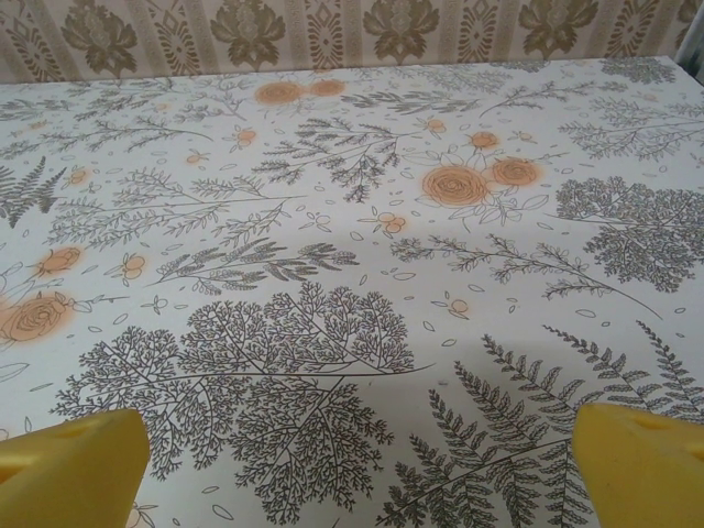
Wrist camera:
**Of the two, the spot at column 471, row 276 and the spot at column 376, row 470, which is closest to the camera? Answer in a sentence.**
That's the spot at column 376, row 470.

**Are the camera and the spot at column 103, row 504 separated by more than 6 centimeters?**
Yes

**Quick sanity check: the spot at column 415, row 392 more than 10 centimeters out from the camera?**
Yes

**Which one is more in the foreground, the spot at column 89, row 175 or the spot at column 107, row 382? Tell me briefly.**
the spot at column 107, row 382

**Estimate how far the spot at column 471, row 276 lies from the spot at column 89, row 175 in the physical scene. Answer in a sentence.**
I'd say 26.3 centimeters.

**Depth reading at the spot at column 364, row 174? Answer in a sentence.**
It's about 28.1 centimeters away.

